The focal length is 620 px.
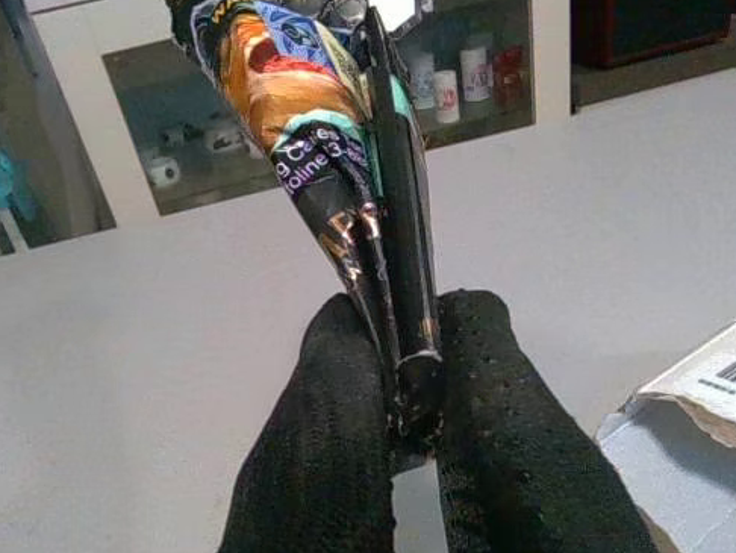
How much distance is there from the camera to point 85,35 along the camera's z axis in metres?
0.738

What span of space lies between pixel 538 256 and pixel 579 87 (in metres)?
0.718

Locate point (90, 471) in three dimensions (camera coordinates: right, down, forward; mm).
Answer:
(-119, 84, 259)

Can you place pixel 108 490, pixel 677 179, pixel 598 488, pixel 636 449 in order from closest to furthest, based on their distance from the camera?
pixel 598 488 → pixel 636 449 → pixel 108 490 → pixel 677 179

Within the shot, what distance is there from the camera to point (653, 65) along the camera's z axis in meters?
0.982

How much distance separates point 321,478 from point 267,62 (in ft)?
0.250

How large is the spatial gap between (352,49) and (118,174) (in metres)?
0.775

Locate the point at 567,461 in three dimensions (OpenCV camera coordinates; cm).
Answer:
(2.1, 1.9, 6.4)

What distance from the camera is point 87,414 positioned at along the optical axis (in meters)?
0.294

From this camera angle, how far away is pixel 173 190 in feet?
2.799

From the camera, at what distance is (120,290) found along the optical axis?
402mm

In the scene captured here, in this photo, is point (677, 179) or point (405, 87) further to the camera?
point (677, 179)

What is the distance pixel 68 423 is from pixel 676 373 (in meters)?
0.262

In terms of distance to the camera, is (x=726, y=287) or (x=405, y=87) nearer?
(x=405, y=87)

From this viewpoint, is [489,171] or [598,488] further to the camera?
[489,171]

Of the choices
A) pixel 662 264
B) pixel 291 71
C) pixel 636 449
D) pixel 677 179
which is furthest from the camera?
pixel 677 179

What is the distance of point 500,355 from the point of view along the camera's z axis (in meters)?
0.077

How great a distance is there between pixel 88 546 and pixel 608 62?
992 mm

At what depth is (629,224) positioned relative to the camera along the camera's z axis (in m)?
0.357

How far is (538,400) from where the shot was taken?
0.071 metres

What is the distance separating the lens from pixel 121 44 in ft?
2.472

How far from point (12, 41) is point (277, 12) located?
1097 millimetres

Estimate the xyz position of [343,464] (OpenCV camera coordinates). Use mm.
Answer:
(-3, 20, 64)
